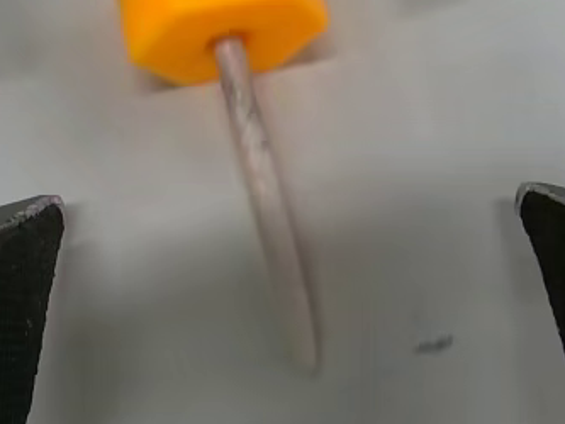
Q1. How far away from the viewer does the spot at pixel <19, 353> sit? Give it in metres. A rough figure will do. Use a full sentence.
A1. The z-distance from the camera to the spot at pixel <19, 353> is 0.08m.

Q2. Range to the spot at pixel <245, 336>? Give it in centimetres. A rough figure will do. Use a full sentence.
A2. The range from the camera to the spot at pixel <245, 336> is 11cm.

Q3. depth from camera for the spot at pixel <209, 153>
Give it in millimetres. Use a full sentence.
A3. Seen from the camera, the spot at pixel <209, 153> lies at a depth of 109mm.

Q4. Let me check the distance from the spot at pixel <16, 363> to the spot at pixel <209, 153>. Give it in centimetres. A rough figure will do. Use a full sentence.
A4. The distance from the spot at pixel <16, 363> to the spot at pixel <209, 153> is 5cm.

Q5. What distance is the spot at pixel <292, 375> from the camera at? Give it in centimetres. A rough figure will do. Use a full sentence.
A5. Measured from the camera, the spot at pixel <292, 375> is 10cm away.

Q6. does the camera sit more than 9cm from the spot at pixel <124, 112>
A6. yes

